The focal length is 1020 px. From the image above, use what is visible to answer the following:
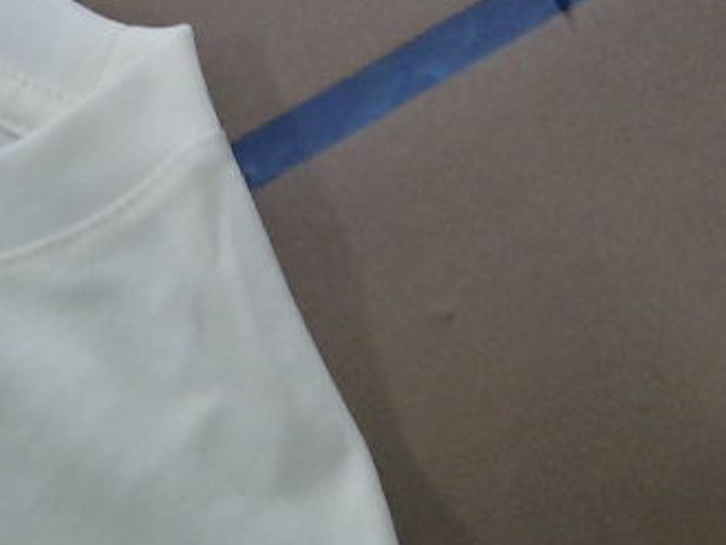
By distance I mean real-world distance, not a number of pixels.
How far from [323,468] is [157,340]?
36mm

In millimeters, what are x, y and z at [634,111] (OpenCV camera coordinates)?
(47, -28, 179)

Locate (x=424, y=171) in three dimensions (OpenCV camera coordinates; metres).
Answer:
(0.011, -0.018, 0.180)

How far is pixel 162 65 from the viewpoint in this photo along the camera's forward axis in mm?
187

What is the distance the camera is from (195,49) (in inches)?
7.43

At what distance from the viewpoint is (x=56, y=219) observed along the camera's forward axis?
0.18 metres

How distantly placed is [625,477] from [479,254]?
1.68 inches

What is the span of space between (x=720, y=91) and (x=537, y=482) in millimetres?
74

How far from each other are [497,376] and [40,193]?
0.291 ft

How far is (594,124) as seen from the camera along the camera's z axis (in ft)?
0.59

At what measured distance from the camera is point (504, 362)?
0.568ft

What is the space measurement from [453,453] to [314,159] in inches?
2.21

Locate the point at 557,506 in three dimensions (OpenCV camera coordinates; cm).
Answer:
(3.1, 3.8, 17.0)

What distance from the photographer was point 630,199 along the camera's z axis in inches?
6.94

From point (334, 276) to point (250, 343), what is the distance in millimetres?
18

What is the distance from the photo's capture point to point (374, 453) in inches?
6.83

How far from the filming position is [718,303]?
0.565 ft

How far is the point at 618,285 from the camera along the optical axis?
0.571ft
